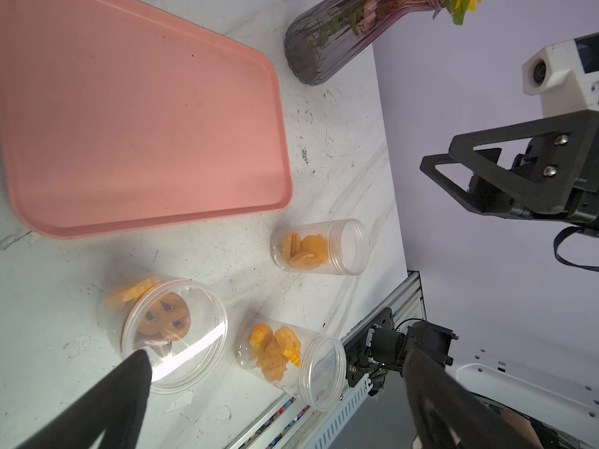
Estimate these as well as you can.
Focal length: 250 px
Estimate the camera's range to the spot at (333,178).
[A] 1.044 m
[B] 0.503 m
B

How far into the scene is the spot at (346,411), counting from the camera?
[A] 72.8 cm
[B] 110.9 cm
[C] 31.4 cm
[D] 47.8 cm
D

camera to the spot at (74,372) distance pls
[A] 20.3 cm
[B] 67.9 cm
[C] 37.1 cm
A

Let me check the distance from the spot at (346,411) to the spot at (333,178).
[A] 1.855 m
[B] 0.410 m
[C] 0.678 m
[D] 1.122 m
B

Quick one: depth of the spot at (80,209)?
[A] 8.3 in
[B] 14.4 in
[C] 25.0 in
A

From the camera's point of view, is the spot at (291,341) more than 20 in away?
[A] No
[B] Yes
A

